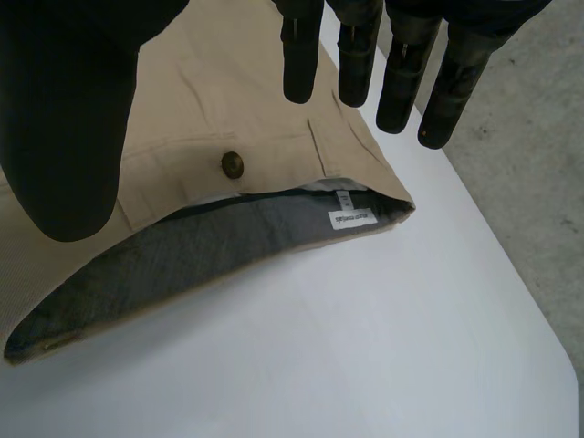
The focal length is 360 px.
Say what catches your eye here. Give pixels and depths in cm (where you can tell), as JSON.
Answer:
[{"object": "brown button", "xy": [232, 162]}, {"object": "shorts", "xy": [218, 100]}, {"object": "small white label", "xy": [353, 220], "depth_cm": 32.8}]

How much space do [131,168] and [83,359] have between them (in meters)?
0.10

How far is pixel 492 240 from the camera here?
62.5 cm

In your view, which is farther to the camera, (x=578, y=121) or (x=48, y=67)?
(x=578, y=121)

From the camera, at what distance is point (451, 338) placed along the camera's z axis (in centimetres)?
35.6

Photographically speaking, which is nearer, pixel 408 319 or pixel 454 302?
pixel 408 319

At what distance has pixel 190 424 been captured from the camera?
16.5cm

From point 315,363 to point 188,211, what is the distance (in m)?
0.12

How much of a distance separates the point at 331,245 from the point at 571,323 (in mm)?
575

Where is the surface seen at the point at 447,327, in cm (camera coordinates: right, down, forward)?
(16.1, 11.2, 36.2)

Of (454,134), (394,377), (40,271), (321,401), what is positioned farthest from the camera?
(454,134)

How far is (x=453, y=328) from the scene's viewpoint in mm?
370

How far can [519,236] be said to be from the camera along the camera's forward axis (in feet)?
2.09

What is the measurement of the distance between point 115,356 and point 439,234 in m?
0.41

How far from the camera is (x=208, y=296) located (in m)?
0.20

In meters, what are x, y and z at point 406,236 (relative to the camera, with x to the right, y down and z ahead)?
(0.128, 0.023, 0.392)

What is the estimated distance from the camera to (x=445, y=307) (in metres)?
0.38

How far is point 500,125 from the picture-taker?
624mm
